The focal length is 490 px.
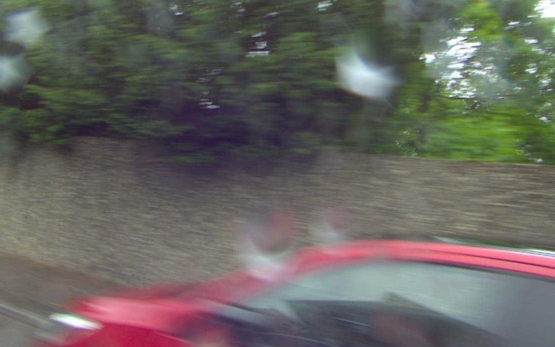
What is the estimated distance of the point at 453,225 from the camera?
18.3ft

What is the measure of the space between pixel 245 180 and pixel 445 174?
2.48m

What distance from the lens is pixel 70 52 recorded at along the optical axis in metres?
5.66

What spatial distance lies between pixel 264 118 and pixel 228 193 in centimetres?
134

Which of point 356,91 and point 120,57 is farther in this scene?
point 356,91

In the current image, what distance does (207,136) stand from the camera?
6.32 meters

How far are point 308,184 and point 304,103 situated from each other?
99 centimetres

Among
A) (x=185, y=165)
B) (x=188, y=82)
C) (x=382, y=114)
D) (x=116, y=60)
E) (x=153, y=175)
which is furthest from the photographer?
(x=153, y=175)

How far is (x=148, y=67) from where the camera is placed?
20.2 ft

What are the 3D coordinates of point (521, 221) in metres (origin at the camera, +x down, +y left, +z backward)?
(0.47, -2.44, -5.31)

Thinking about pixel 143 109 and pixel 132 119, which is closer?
pixel 132 119

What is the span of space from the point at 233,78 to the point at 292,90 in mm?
723

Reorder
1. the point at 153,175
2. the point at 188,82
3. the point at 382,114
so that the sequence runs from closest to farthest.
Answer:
the point at 188,82 → the point at 382,114 → the point at 153,175

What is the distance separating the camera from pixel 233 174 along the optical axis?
678 centimetres

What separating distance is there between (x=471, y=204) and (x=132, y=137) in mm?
3940

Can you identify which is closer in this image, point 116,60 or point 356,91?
point 116,60

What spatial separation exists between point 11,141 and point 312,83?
19.9ft

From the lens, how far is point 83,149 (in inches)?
316

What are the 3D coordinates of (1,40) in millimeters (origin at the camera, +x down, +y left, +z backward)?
(-2064, 4422, -7494)

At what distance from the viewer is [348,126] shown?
21.6ft

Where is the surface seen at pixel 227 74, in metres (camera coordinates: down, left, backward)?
(-1.10, 0.59, -5.72)

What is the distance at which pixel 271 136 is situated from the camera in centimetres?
642

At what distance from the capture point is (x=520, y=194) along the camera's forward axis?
212 inches
